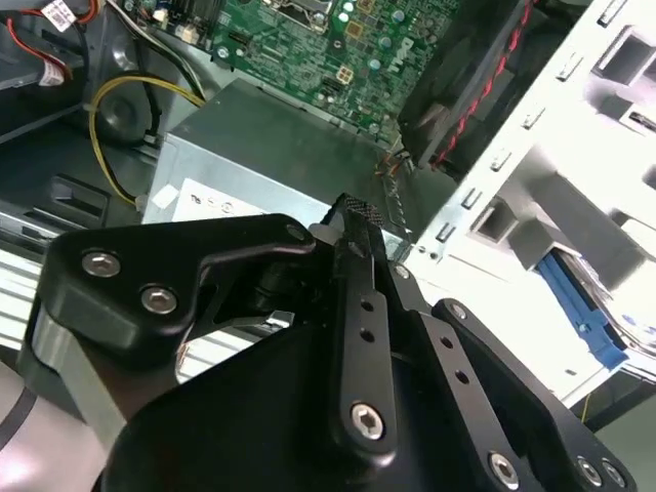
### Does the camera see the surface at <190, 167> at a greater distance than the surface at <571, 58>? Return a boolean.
true

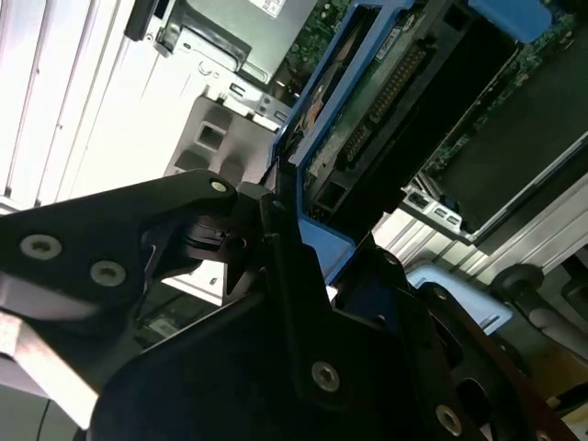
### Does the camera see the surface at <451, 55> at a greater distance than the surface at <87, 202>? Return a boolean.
true

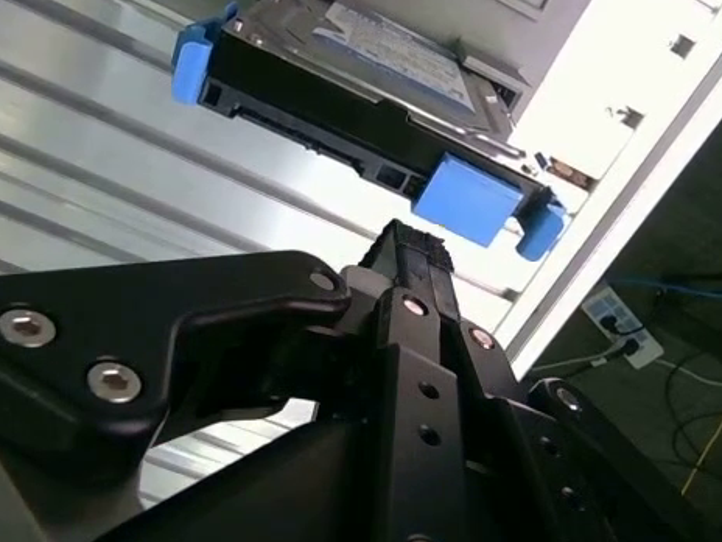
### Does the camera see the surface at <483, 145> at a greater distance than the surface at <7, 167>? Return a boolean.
false

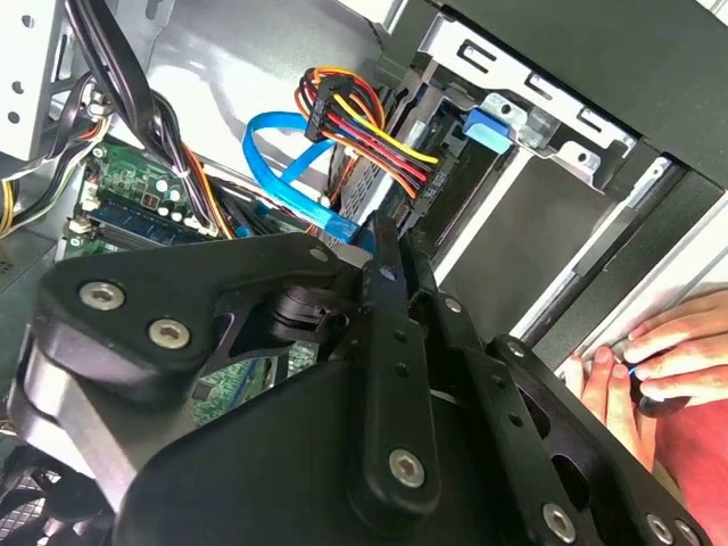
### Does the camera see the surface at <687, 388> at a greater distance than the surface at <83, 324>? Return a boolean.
true

